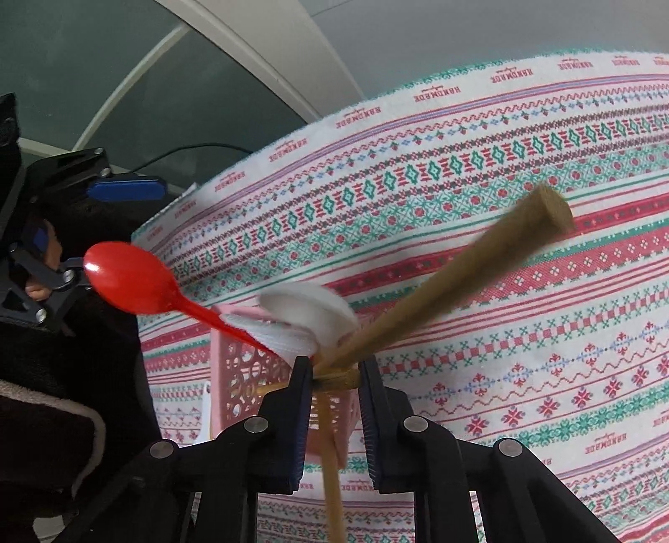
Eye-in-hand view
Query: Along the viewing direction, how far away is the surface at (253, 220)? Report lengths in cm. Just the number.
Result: 24.7
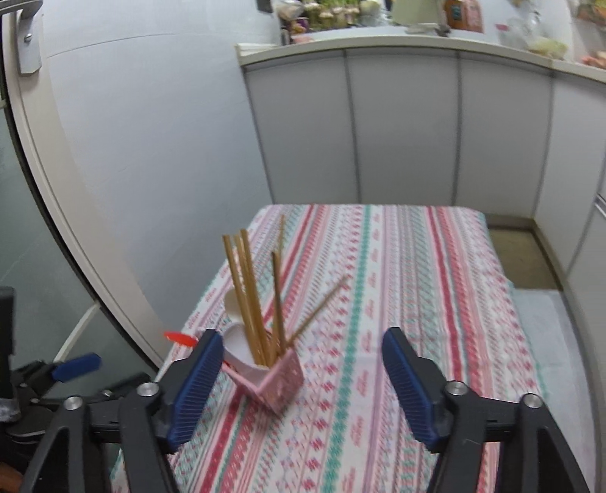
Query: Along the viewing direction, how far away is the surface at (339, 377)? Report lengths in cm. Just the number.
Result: 33.2
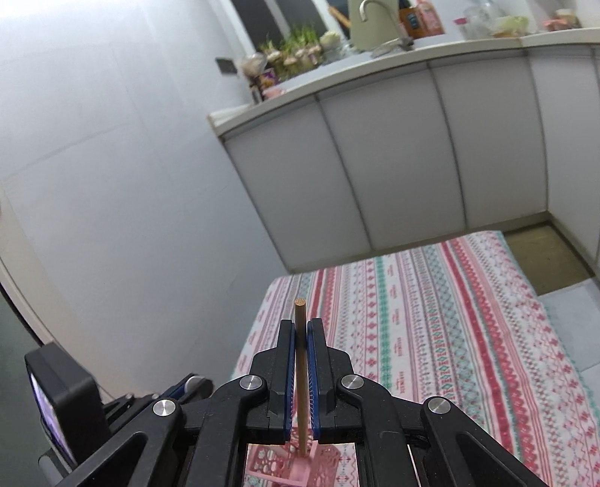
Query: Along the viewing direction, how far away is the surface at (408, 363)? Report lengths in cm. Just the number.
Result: 34.1
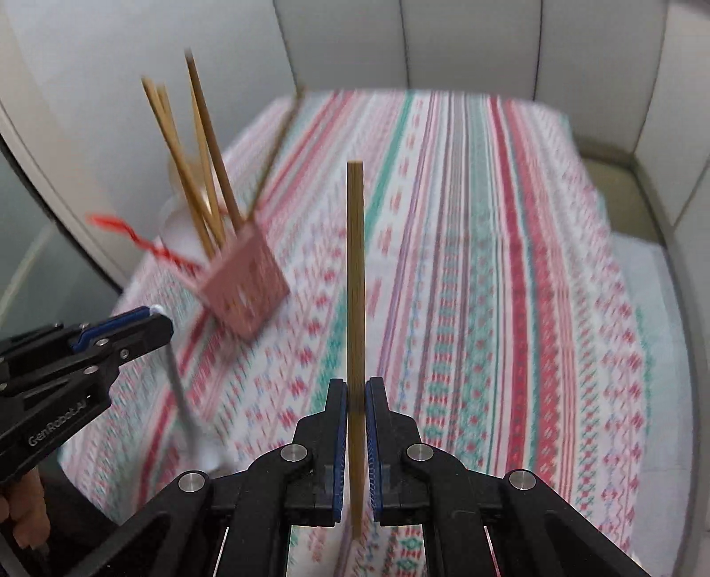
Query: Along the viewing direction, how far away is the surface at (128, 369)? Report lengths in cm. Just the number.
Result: 26.4
